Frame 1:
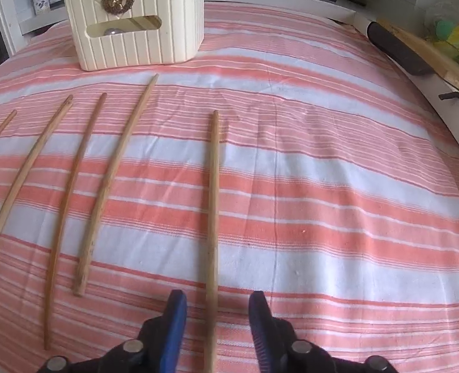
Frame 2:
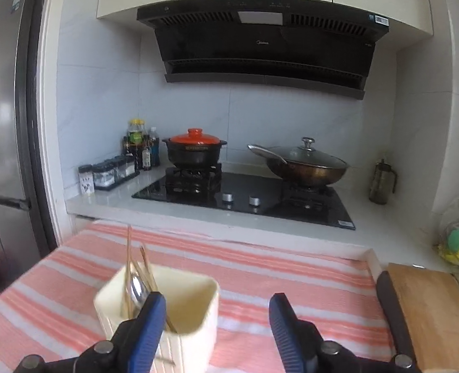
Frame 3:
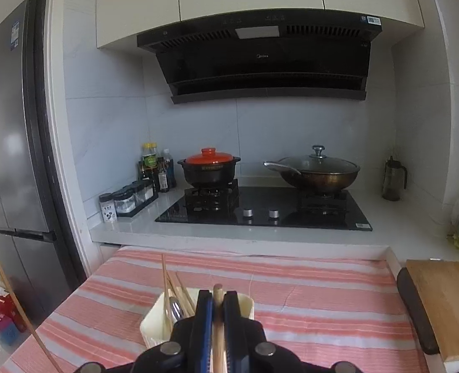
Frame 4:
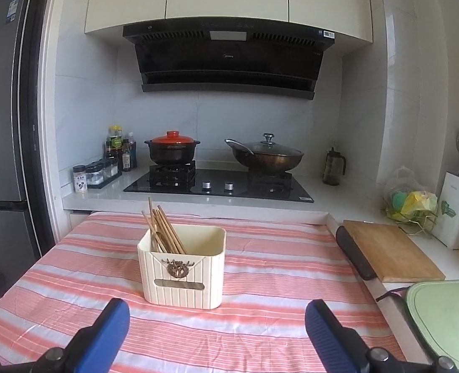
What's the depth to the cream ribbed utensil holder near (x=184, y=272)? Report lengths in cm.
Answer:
43.5
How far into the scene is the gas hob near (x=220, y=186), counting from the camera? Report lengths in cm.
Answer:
107.0
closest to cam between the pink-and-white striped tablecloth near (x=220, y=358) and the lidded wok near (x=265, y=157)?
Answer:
pink-and-white striped tablecloth
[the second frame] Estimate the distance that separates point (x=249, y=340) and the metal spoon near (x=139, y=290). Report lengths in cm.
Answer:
20.9
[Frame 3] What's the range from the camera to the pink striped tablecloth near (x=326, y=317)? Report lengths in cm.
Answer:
47.1
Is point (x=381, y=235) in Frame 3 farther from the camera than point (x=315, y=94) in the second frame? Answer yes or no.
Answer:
No
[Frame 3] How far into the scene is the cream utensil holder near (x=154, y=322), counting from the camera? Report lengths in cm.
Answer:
35.7
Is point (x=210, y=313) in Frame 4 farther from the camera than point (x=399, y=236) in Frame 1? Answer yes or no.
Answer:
Yes
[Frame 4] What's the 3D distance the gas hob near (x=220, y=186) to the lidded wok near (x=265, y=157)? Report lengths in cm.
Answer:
21.9
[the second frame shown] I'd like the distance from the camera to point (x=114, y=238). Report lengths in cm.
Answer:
68.4
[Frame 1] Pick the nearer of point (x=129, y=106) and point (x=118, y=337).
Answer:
point (x=118, y=337)
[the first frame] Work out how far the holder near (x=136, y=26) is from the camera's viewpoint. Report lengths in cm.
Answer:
24.2
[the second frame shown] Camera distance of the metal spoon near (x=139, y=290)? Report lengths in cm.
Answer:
36.8
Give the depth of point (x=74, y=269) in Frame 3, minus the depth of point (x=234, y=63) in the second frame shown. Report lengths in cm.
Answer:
-15.1
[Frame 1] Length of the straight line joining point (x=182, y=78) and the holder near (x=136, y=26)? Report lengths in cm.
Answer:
9.2
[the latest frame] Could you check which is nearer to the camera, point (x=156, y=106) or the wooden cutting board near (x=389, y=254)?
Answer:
wooden cutting board near (x=389, y=254)
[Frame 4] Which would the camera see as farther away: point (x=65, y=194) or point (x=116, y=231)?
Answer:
point (x=65, y=194)
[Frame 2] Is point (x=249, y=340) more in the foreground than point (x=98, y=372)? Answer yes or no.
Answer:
No
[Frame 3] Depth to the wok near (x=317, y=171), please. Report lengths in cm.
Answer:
80.8
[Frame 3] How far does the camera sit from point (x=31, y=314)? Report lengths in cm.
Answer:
118.5
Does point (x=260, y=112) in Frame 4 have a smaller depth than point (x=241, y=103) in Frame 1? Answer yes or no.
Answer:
No
